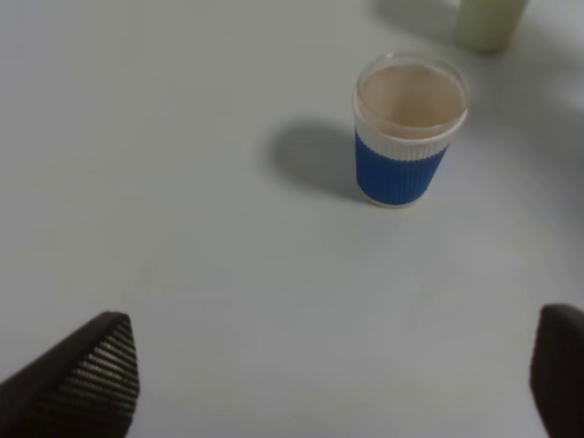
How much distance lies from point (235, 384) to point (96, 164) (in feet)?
0.441

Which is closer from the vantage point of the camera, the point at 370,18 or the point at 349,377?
the point at 349,377

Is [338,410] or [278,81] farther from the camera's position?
[278,81]

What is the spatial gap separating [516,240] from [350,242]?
75 millimetres

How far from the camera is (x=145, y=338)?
0.232m

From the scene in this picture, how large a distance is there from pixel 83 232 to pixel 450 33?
235 mm

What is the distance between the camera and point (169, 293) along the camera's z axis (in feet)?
0.798

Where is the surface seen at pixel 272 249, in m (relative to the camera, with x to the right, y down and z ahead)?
(-0.009, 0.015, 0.255)

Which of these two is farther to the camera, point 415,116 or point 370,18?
point 370,18

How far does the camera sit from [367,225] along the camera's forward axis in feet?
0.857

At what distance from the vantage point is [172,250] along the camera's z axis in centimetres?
25.5

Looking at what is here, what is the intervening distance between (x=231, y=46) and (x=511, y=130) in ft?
0.537

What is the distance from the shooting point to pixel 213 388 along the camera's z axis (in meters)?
0.221

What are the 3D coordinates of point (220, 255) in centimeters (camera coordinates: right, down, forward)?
(-3.2, 1.8, 25.3)

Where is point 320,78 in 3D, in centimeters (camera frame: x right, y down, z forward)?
(1.7, -7.7, 31.3)

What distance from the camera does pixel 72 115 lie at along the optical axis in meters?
0.300

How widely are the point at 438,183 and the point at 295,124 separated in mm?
81

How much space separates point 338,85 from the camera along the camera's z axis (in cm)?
31.1

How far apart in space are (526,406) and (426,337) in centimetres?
4.4

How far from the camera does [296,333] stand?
0.763 ft

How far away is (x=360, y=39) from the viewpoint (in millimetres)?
330
